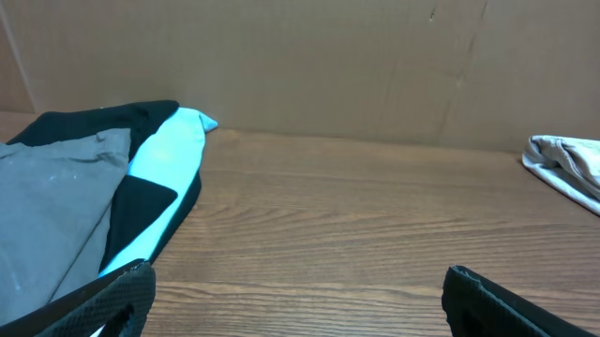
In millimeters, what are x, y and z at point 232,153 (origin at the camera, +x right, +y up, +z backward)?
(-119, 27, -526)

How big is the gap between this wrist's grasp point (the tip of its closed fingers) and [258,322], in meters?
0.198

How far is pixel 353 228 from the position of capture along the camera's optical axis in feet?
1.280

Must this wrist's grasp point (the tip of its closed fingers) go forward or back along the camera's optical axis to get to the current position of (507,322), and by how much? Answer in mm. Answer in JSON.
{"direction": "back", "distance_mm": 28}

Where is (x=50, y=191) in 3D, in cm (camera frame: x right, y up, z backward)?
(-25.7, -2.2, -30.8)

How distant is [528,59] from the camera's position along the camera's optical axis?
60.3 centimetres

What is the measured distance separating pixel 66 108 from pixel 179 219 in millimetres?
405

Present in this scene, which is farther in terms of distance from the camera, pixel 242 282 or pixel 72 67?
pixel 72 67

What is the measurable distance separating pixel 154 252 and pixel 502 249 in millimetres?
417

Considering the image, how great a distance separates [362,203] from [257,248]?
175mm

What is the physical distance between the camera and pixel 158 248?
0.315 metres

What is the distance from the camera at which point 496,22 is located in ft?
1.841

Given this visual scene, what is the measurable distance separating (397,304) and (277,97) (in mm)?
427

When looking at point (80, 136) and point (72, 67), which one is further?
point (72, 67)

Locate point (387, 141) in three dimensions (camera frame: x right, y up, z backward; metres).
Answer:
(0.186, 0.060, -0.660)

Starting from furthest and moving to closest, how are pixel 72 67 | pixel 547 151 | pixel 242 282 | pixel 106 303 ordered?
pixel 547 151 > pixel 72 67 > pixel 242 282 > pixel 106 303

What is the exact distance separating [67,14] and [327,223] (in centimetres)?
53.3

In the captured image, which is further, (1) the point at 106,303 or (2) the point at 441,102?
(2) the point at 441,102

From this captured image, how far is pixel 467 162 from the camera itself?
0.615 meters

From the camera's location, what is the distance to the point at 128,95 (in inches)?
22.29

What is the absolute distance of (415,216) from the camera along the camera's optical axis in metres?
0.430

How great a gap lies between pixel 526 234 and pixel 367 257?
0.252m

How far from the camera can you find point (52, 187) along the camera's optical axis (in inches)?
12.44

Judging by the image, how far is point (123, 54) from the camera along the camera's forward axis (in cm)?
52.9

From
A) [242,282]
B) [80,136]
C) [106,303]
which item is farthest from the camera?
[80,136]

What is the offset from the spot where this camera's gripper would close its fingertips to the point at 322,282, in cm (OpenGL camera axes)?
(2.2, -8.1, -21.5)

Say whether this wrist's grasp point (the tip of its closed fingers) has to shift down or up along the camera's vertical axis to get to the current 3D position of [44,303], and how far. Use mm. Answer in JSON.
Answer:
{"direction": "down", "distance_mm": 60}
